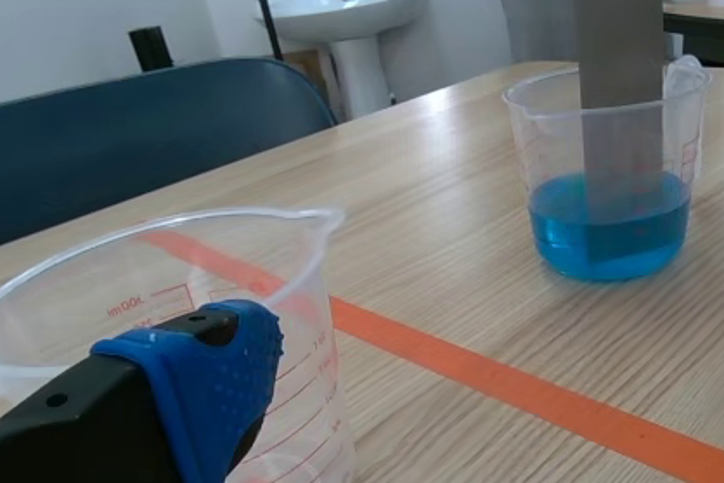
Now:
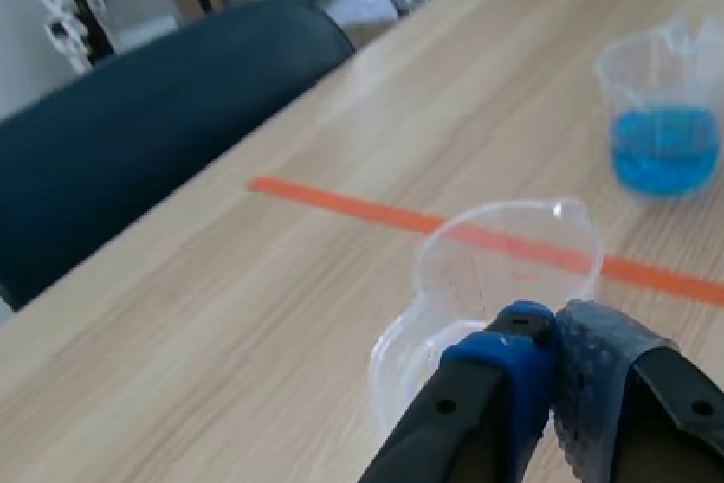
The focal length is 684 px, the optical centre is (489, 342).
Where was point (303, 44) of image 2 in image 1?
[274, 107]
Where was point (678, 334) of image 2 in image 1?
[519, 482]
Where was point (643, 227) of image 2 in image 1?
[547, 320]
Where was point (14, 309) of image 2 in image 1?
out of view
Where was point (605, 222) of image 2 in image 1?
[498, 309]
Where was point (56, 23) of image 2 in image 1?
hidden
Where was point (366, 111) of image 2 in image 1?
[301, 173]
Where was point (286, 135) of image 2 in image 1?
[205, 189]
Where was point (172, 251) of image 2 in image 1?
out of view
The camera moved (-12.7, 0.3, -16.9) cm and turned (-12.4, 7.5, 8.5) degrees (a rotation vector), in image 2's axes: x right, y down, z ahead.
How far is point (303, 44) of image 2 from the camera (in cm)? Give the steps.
In image 1: (274, 107)
Lens distortion: small
With the camera's turn undone = (274, 107) rotated by (12.4, -7.5, -8.5) degrees = (91, -46)
Shift in x = 91 - 303 = -212 px
Pixels from centre = 91 - 489 = -398 px
Depth = (focal length * move right - pixels from centre * move ahead) / shift = (684 * (-12.7) - (-398) * (-16.9)) / (-212) = (-8686.8 - 6726.2) / (-212) = -15413 / (-212) = 72.7 cm
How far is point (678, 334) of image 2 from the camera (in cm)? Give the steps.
In image 1: (519, 482)
Lens distortion: small
With the camera's turn undone = (519, 482) rotated by (12.4, -7.5, -8.5) degrees = (439, 333)
Shift in x = 439 - 678 = -239 px
Pixels from centre = 439 - 489 = -50 px
Depth = (focal length * move right - pixels from centre * move ahead) / shift = (684 * (-12.7) - (-50) * (-16.9)) / (-239) = (-8686.8 - 845) / (-239) = -9531.8 / (-239) = 39.9 cm
